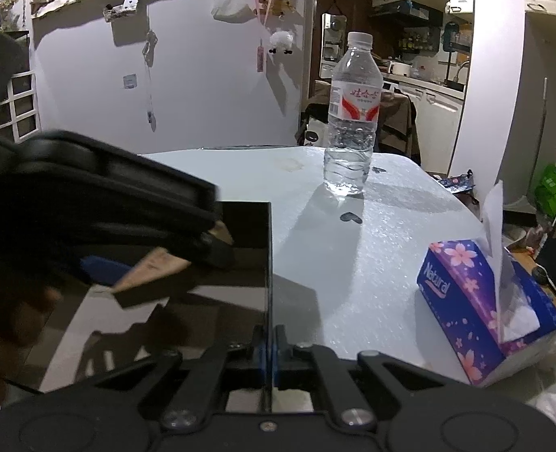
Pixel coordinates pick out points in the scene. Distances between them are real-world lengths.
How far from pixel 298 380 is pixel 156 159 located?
501mm

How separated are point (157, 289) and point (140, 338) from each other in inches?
2.55

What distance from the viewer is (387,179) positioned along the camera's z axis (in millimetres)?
462

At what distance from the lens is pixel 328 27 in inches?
103.99

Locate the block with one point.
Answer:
(151, 269)

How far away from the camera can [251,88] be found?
3.431 ft

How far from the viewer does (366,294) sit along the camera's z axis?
243mm

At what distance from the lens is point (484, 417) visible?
0.042 m

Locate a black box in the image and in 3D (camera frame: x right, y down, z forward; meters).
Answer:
(253,259), at (-0.021, 0.028, 0.254)

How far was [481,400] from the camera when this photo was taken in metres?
0.048

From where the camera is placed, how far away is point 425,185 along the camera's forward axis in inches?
17.82

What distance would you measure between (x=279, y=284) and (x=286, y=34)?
98.6 cm

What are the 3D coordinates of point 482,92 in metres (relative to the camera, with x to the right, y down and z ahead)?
(1.129, -0.773, 1.274)

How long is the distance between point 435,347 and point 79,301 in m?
0.294

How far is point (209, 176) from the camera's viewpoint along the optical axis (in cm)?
43.9

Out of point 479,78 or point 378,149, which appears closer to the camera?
point 378,149

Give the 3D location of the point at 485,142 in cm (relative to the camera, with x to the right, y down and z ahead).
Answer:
(112.2, -48.3, 131.1)

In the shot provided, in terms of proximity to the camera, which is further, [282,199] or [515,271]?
[282,199]

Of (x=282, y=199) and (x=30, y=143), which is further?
(x=282, y=199)

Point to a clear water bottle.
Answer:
(352, 117)
